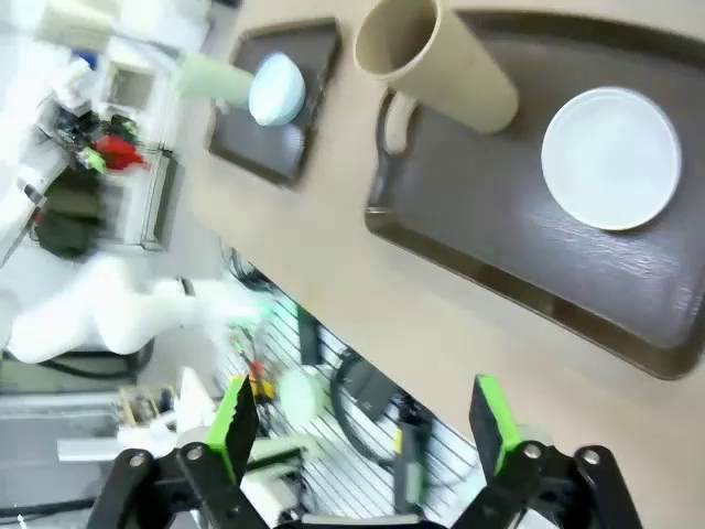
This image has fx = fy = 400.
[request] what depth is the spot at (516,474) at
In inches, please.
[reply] That's 3.2 inches.
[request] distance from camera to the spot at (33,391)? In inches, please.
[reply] The camera is 115.8 inches from the spot at (33,391).
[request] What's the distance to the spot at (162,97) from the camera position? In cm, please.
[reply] 357.9 centimetres from the camera.
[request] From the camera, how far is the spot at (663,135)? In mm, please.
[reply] Its depth is about 229 millimetres.
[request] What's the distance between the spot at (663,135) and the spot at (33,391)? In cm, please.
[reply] About 455.5 centimetres, straight-line.
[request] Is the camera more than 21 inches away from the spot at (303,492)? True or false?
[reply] true
